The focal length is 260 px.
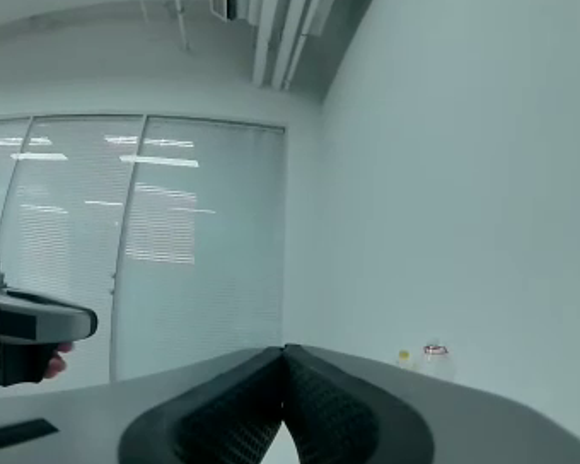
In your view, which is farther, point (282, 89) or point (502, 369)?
point (282, 89)

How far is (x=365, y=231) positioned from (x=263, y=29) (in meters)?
1.48

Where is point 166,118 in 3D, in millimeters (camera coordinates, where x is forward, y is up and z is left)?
(1804, 887, 976)

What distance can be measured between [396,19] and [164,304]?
2015 mm

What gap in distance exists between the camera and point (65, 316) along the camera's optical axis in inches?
6.35

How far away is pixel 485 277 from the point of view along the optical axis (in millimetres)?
517

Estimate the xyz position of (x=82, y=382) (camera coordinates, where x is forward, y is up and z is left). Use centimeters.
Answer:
(131.1, -102.4, 137.5)

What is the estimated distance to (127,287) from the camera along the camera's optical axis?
152.1cm

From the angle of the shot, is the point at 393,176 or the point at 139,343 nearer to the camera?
the point at 393,176

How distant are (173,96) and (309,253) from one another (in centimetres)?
166.1

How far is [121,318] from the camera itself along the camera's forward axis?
1473 mm

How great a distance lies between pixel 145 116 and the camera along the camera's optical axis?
1757 mm

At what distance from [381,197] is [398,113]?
1.136ft

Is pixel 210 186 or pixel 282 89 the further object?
pixel 282 89

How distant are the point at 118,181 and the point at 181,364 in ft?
4.38

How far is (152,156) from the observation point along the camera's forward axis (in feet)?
5.67

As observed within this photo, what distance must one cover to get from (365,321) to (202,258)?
43.59 inches

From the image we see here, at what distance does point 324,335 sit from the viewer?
151.8 centimetres

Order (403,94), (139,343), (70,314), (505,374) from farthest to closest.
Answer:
(139,343), (403,94), (505,374), (70,314)

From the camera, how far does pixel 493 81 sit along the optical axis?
47.1 centimetres

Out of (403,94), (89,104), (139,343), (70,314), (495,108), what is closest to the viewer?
(70,314)

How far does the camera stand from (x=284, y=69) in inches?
70.34

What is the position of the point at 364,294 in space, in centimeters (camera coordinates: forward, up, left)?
(111.0, -27.9, -32.9)
